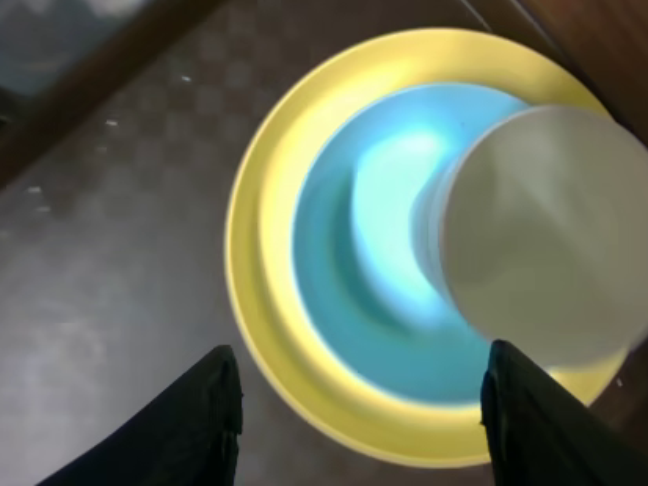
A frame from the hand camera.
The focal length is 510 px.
### What's the along-axis gap between the gripper tips and the light blue bowl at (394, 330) in centimetres?
11.6

### In the robot's wrist image, does the tool tip move up or down to aim at the yellow-green plate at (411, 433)?
down

### How far must the jaws travel forward to reach the level of the yellow-green plate in centimetres?
8.9

